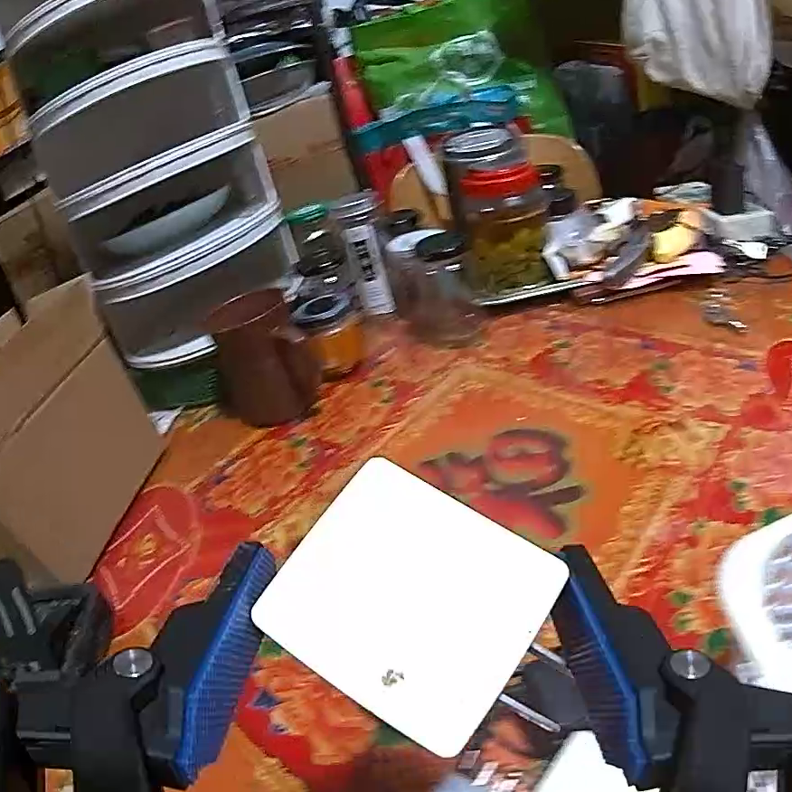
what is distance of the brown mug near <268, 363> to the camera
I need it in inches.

19.8 inches

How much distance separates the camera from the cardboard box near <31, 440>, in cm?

37.0 centimetres

